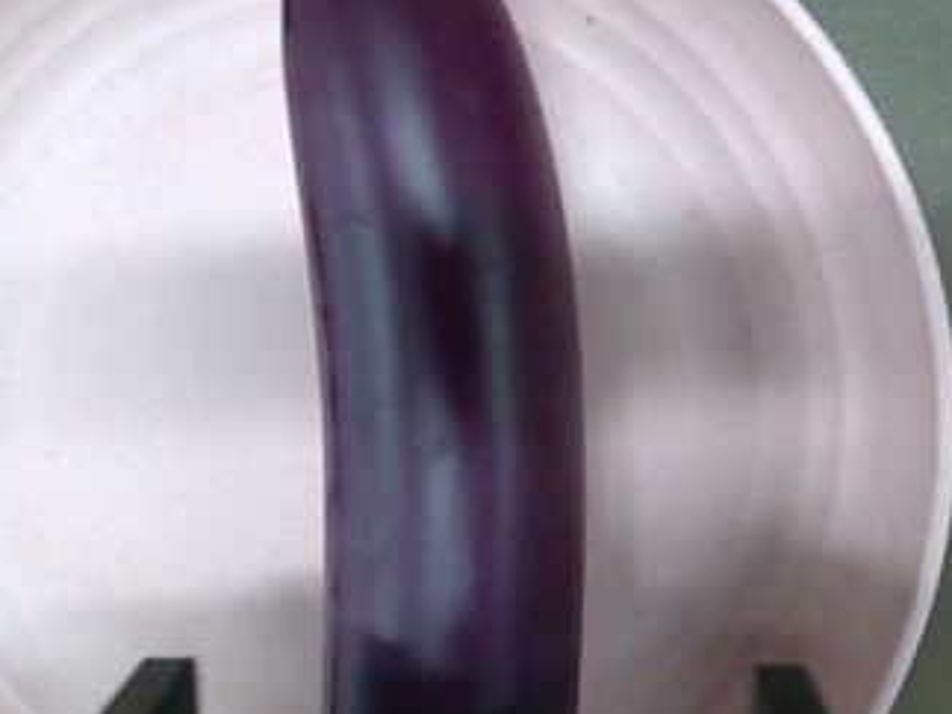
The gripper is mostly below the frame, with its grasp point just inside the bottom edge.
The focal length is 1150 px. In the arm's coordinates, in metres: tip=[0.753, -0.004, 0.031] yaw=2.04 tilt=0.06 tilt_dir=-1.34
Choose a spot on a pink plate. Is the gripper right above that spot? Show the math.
Pink plate: at (19, 461)
Where the gripper would land: (477, 701)
Offset right in the image: about -0.083 m
Offset up in the image: about 0.028 m
Image right, in the arm's axes = (cos(yaw), sin(yaw)) = (cos(2.04), sin(2.04)) = (-0.452, 0.892)
Image up, in the arm's axes = (-sin(yaw), cos(yaw)) = (-0.892, -0.452)
Move = offset right * image right + offset up * image up = -0.083 * (-0.452, 0.892) + 0.028 * (-0.892, -0.452) = (0.013, -0.087) m
Target = tip + move = (0.753, -0.004) + (0.013, -0.087) = (0.766, -0.091) m
Distance to move = sqrt(0.013^2 + (-0.087)^2) = 0.088 m
Lined up (within 0.02 m)? 0.088 >= 0.02, so no
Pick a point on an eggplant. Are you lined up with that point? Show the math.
Eggplant: at (417, 125)
Where the gripper would land: (477, 701)
Offset right in the image: about -0.004 m
Offset up in the image: about 0.082 m
Image right, in the arm's axes = (cos(yaw), sin(yaw)) = (cos(2.04), sin(2.04)) = (-0.452, 0.892)
Image up, in the arm's axes = (-sin(yaw), cos(yaw)) = (-0.892, -0.452)
Move = offset right * image right + offset up * image up = -0.004 * (-0.452, 0.892) + 0.082 * (-0.892, -0.452) = (-0.071, -0.041) m
Target = tip + move = (0.753, -0.004) + (-0.071, -0.041) = (0.682, -0.045) m
Distance to move = sqrt((-0.071)^2 + (-0.041)^2) = 0.082 m
Lined up (within 0.02 m)? 0.082 >= 0.02, so no
